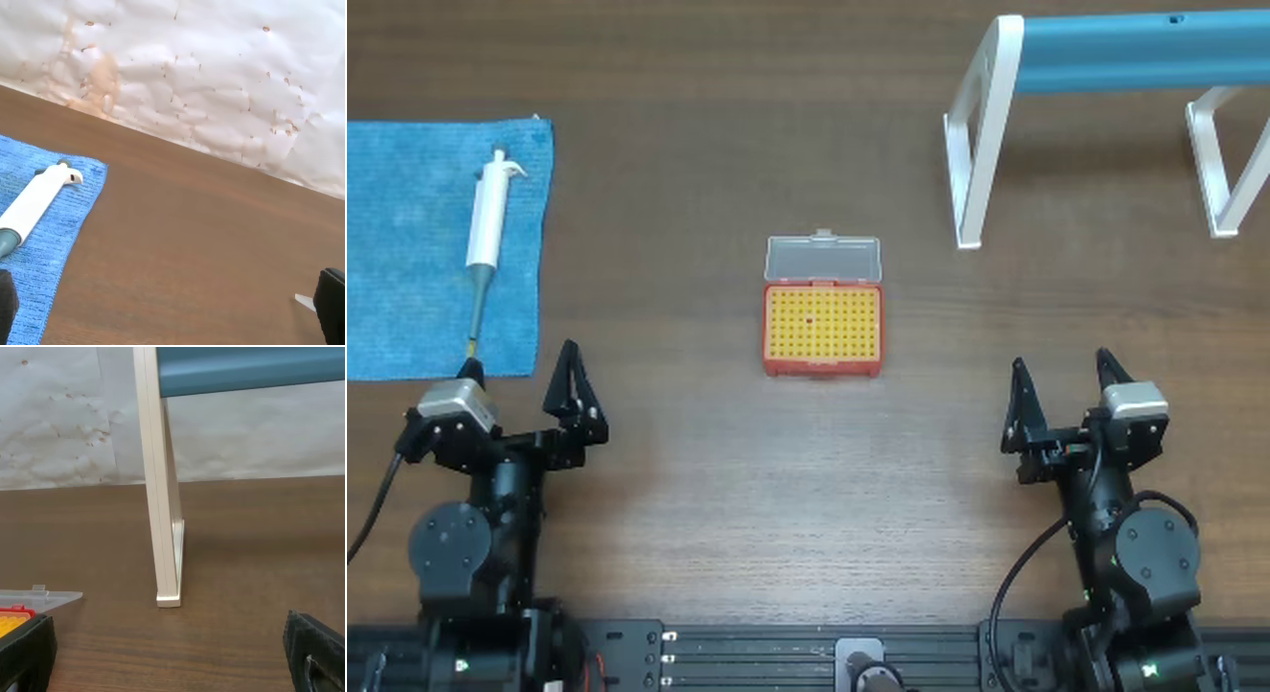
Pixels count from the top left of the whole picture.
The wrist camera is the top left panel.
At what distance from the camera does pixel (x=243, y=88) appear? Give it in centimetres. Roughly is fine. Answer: Looks like 58 centimetres.
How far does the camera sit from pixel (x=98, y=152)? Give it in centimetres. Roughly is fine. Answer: 49 centimetres from the camera.
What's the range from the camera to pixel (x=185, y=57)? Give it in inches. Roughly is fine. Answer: The depth is 22 inches.
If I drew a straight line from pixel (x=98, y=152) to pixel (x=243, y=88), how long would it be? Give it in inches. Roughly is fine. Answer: That's roughly 12 inches.
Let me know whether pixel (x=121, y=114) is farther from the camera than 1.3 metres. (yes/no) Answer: no
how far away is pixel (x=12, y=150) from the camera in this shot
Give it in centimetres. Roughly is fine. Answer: Around 41 centimetres.
